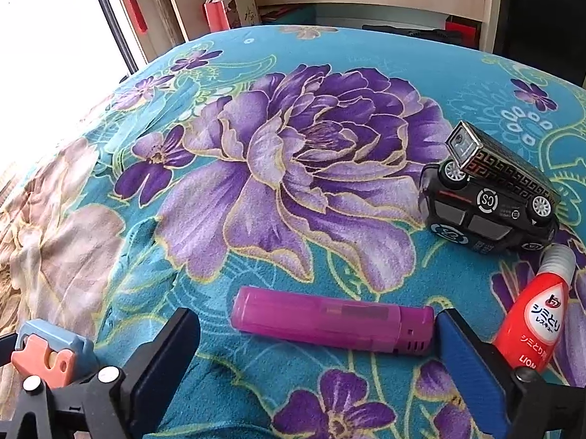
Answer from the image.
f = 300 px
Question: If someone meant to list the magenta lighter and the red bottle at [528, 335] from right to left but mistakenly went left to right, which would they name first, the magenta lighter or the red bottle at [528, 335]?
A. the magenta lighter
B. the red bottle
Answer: A

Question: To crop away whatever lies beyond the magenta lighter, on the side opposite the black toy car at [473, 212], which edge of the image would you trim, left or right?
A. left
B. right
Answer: A

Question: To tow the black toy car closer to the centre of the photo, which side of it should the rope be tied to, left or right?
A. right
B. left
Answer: B

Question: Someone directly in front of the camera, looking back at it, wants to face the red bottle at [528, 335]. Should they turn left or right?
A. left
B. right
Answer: A

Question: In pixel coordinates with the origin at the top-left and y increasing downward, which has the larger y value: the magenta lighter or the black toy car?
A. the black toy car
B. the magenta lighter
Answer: B

